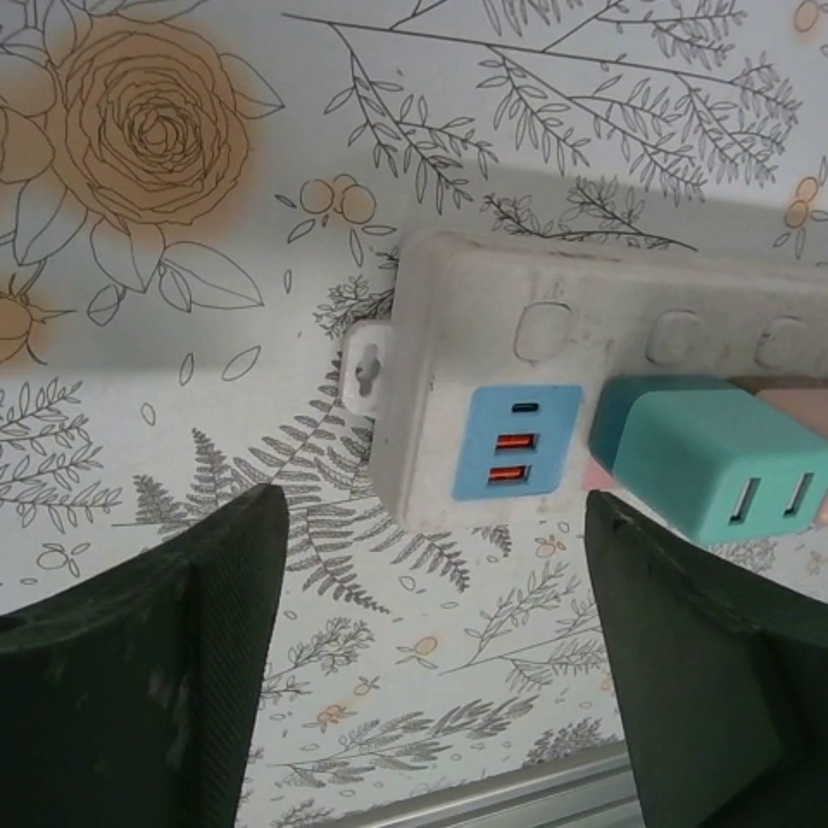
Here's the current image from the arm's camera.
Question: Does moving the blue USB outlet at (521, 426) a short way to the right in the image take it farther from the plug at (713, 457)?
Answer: no

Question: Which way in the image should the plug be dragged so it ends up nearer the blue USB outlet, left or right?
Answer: left

